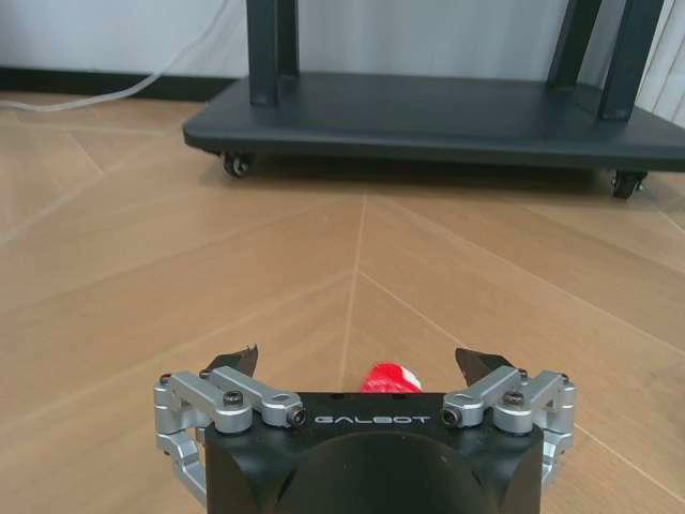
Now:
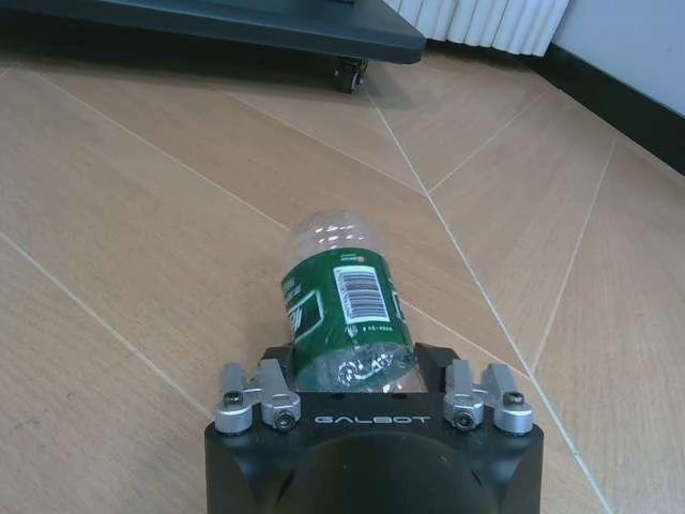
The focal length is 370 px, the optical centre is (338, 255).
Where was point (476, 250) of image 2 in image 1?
out of view
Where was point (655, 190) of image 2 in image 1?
out of view
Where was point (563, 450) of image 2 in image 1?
out of view
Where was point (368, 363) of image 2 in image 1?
out of view
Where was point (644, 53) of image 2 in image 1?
out of view
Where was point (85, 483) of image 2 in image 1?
out of view
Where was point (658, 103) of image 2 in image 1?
out of view
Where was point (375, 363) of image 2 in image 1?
out of view
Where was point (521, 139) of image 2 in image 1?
out of view
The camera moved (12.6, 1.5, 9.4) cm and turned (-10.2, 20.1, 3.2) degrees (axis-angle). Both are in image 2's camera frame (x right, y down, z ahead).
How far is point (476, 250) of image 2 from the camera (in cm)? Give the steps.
In image 1: out of view, so can't triangulate
Depth by eye: about 30.5 cm
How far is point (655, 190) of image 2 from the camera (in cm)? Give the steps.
In image 1: out of view, so can't triangulate
Depth by eye: about 48.5 cm
